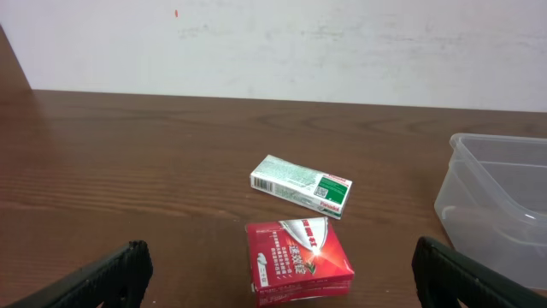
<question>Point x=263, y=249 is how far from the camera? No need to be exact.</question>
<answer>Its depth is about 0.25 metres.</answer>
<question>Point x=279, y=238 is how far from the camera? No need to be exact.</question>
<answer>Its depth is about 0.26 metres.</answer>
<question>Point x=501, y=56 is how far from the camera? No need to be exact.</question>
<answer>Its depth is about 0.54 metres.</answer>
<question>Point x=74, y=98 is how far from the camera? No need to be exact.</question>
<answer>Its depth is about 0.59 metres.</answer>
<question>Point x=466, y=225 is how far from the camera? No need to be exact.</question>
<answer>Its depth is about 0.28 metres.</answer>
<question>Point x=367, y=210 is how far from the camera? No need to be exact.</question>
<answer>Its depth is about 0.34 metres.</answer>
